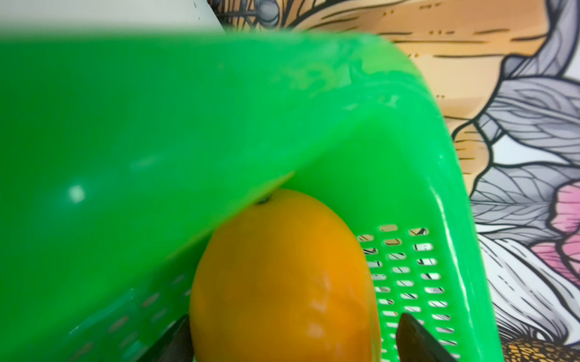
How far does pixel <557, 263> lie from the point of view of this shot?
6in
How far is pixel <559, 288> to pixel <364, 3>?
8in
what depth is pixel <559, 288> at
6in
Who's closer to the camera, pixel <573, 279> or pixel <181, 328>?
Pixel <181, 328>
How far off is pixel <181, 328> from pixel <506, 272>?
8in
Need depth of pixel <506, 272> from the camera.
6in
